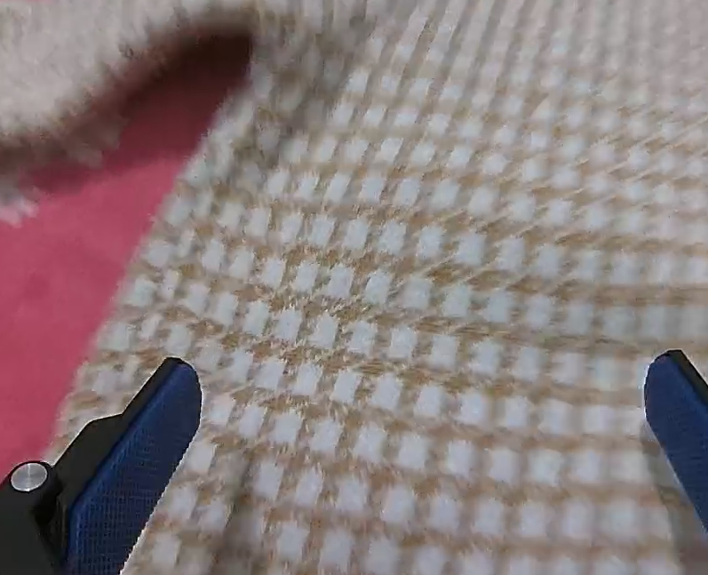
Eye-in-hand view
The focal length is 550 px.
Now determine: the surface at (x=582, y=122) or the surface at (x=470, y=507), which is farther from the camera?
The surface at (x=582, y=122)

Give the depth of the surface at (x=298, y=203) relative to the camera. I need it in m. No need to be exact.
About 0.16 m

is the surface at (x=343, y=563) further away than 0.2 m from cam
No

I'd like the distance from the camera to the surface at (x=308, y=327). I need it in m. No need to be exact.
About 0.14 m

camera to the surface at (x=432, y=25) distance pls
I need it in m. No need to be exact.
About 0.18 m

